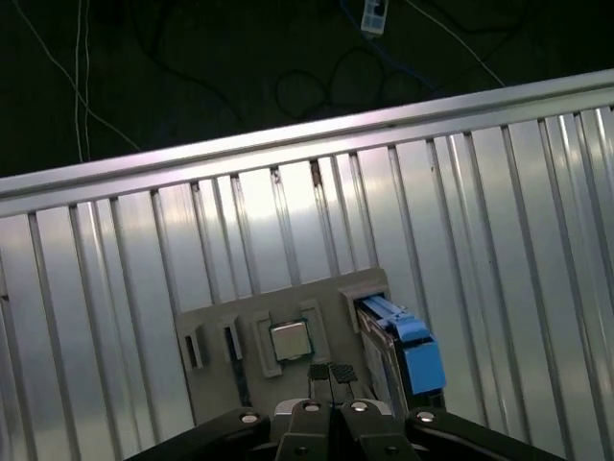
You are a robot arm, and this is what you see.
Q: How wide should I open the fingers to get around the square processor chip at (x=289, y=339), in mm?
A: approx. 34 millimetres
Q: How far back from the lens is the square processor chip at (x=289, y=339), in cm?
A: approx. 35.3 centimetres
